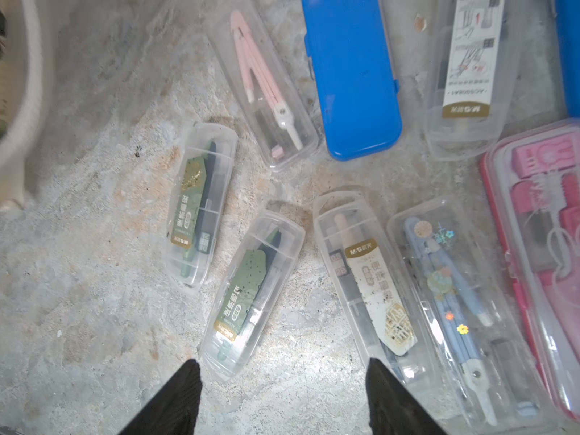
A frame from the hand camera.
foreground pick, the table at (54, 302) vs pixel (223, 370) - pixel (223, 370)
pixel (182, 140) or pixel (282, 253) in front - pixel (282, 253)
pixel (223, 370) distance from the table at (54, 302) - 23.1 centimeters
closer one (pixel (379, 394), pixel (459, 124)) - pixel (379, 394)
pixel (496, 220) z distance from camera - 16.0 centimeters
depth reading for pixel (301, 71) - 20.7 centimeters
